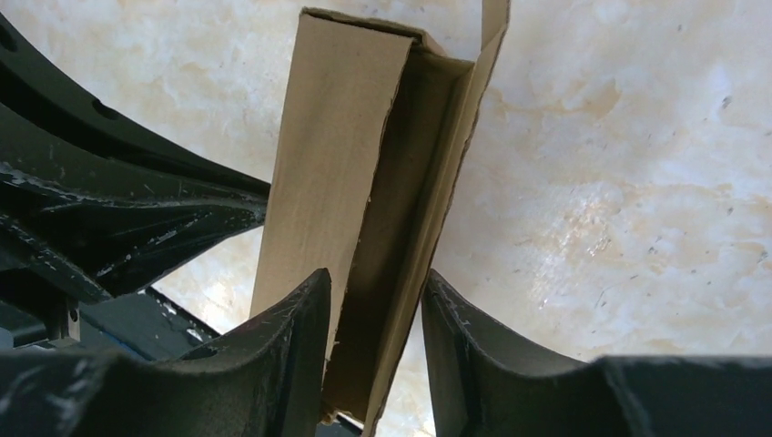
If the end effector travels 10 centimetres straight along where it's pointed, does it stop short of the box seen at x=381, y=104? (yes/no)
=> no
